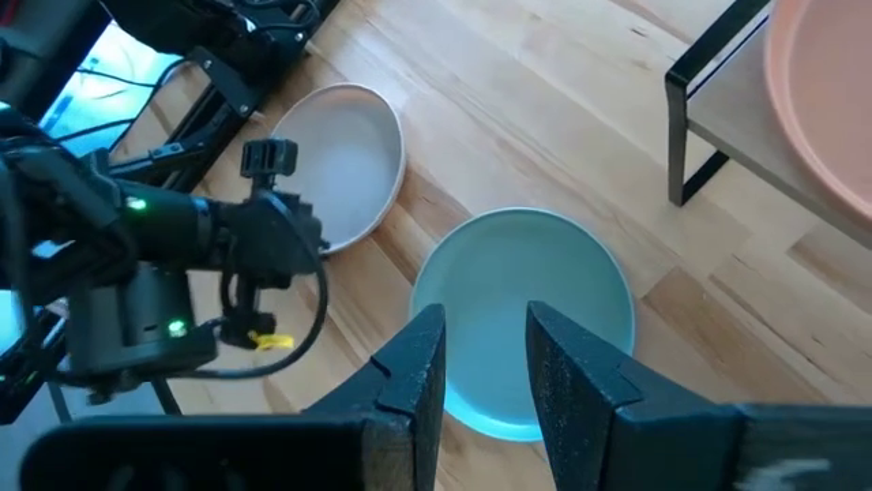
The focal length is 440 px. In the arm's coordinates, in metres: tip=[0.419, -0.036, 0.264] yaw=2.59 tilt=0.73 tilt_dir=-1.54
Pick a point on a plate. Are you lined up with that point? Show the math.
Plate: pixel (519, 257)
Where the gripper would land if lowered straight down: (612, 340)
Error right in the image ≈ -0.068 m
Error up in the image ≈ 0.071 m
Image right, in the arm's axes = (cos(yaw), sin(yaw)) = (cos(2.59), sin(2.59)) = (-0.852, 0.524)
Image up, in the arm's axes = (-sin(yaw), cos(yaw)) = (-0.524, -0.852)
Move = error right * image right + error up * image up = -0.068 * (-0.852, 0.524) + 0.071 * (-0.524, -0.852) = (0.021, -0.096) m
Goal = tip + move = (0.419, -0.036) + (0.021, -0.096) = (0.440, -0.132) m
Distance to move = sqrt(0.021^2 + (-0.096)^2) = 0.098 m
Lined up (within 0.02 m)? 0.098 >= 0.02, so no
